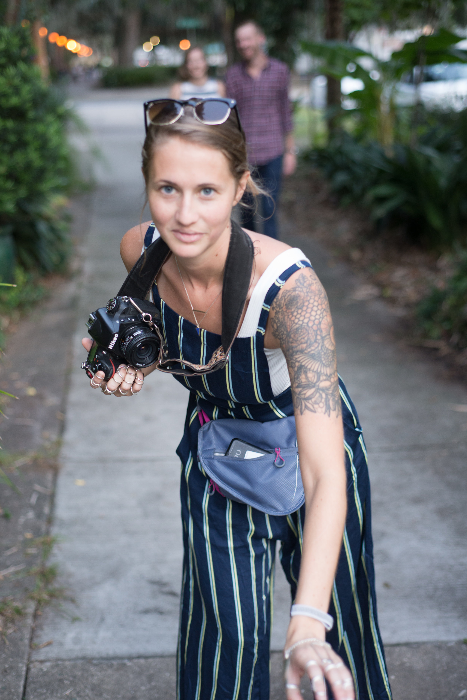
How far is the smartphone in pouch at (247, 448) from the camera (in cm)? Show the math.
Endpoints: (232, 439), (269, 453)
Actual size ≈ 10.5 cm
Size in the image = sqrt((269 - 232)^2 + (453 - 439)^2) = 40 px
Focal length ≈ 650 px
Depth = focal length * actual size / size in the image = 650 * 10.5 / 40 = 170.6 cm
